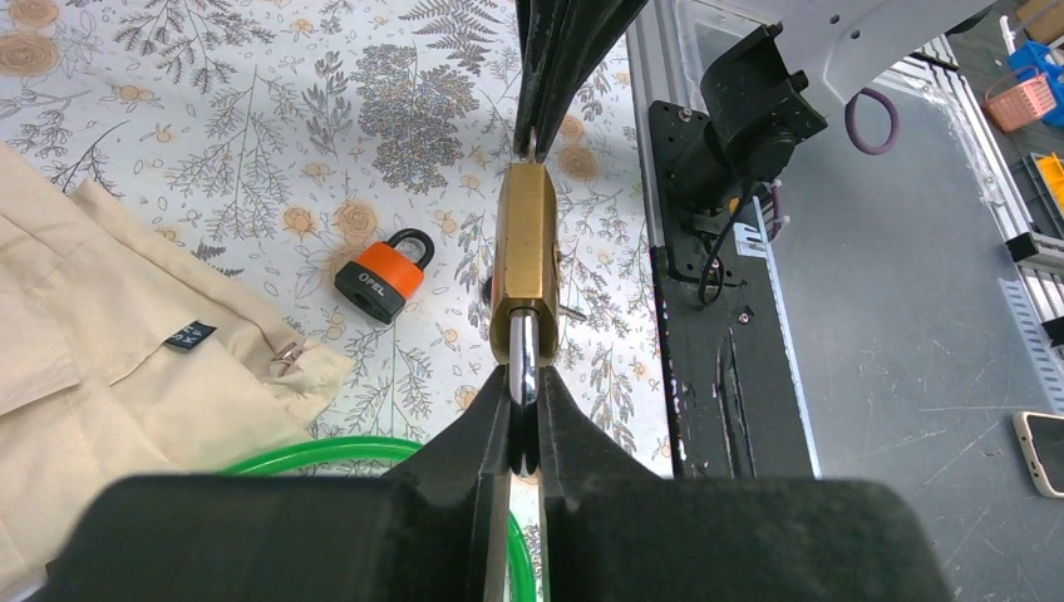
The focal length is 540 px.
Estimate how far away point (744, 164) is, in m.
0.41
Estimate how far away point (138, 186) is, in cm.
34.8
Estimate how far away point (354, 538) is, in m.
0.03
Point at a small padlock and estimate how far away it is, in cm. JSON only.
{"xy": [378, 279], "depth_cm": 35.0}
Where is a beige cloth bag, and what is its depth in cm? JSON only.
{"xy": [123, 406], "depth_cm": 25.5}
